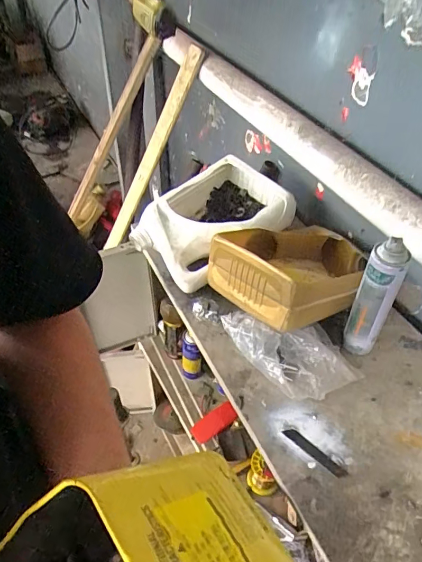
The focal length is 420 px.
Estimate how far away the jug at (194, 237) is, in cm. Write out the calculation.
Endpoints: (171, 276), (289, 192)
Physical size ≈ 29.7 cm
Size in the image = √((289 − 171)² + (276 − 192)²) = 145 px
Distance from the camera = focal length × physical size / size in the image = 420 × 29.7 / 145 = 86.0 cm
